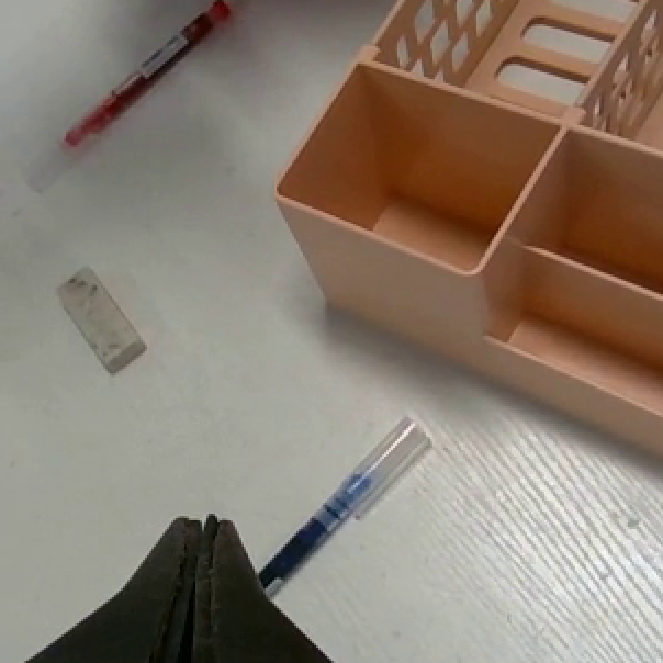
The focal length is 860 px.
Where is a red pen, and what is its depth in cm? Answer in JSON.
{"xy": [139, 82], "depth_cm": 46.3}
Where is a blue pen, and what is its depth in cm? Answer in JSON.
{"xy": [398, 453], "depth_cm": 35.5}
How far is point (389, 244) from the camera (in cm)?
29.1
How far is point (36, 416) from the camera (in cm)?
42.0
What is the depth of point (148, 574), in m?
0.116
